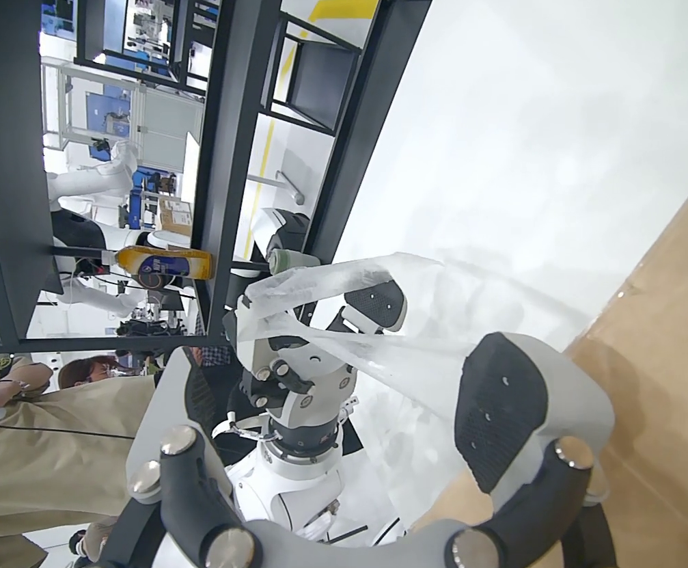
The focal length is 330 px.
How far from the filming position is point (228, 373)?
2.862 feet

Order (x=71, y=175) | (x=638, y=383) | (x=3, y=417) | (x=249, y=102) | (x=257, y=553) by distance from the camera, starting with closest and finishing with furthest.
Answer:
(x=257, y=553)
(x=638, y=383)
(x=249, y=102)
(x=3, y=417)
(x=71, y=175)

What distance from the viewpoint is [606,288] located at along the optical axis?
0.725 ft

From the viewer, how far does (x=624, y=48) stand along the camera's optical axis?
220mm

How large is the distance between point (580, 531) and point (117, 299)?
7.002 ft

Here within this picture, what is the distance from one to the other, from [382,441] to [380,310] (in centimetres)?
24.6

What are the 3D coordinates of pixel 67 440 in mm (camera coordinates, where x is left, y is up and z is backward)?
(587, -332, -686)

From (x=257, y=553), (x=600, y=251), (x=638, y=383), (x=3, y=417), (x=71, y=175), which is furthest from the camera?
(x=71, y=175)

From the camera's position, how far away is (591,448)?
0.065 meters

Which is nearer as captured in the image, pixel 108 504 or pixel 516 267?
pixel 516 267

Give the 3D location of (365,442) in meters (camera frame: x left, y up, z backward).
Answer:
(-0.026, -0.229, -0.445)

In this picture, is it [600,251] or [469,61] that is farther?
[469,61]

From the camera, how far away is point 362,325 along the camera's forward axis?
0.884ft

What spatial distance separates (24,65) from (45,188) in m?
0.271

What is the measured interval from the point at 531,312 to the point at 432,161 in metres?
0.211

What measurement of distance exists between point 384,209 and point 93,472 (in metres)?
0.803

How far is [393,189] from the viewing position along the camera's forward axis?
1.478 feet

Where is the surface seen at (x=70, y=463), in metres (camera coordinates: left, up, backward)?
(0.575, -0.374, -0.670)

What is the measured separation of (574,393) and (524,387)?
1.1 centimetres

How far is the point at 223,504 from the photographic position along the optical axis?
2.59 inches

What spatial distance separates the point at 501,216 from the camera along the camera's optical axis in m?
0.304

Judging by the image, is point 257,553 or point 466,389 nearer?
point 257,553

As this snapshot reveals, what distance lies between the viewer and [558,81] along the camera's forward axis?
263mm
